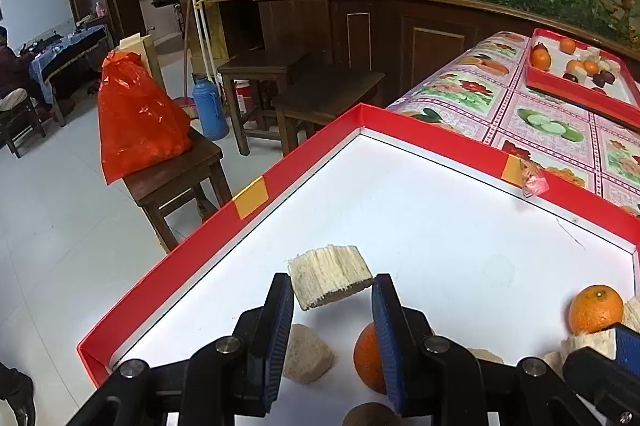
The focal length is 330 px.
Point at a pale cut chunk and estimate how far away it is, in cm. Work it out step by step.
Position in the image: (331, 273)
Edges: (292, 286), (364, 261)
Apparent size = √((364 − 292)² + (286 − 261)²) = 76 px
Physical size ≈ 2.7 cm
Depth = focal length × physical size / apparent size = 330 × 2.7 / 76 = 11.7 cm
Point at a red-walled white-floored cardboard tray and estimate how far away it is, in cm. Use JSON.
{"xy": [494, 264], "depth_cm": 17.5}
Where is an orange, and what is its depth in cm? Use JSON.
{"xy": [367, 355], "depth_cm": 11.7}
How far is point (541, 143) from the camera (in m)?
0.282
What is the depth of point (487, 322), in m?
0.148
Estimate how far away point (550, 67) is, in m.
0.428
